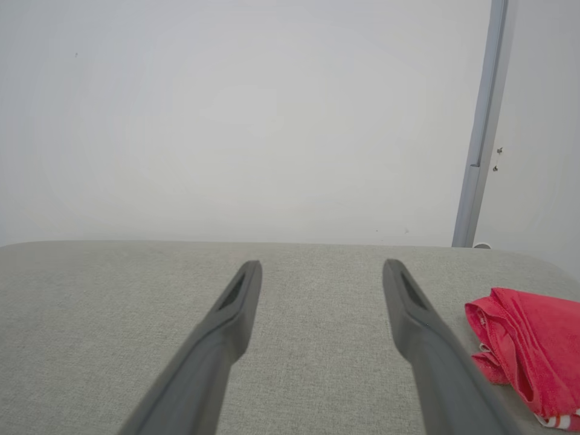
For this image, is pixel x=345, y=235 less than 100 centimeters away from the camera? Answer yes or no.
Yes

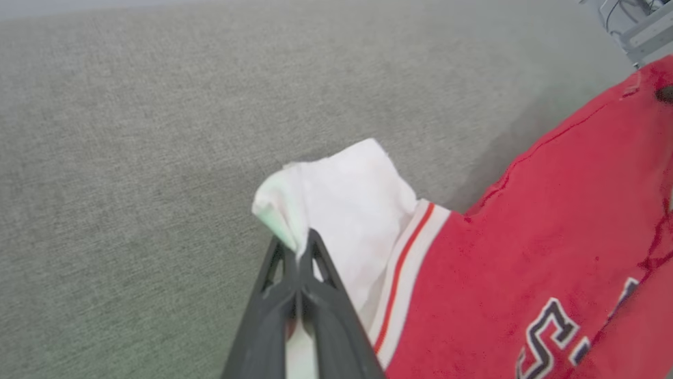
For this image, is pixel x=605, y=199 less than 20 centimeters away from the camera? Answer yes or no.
No

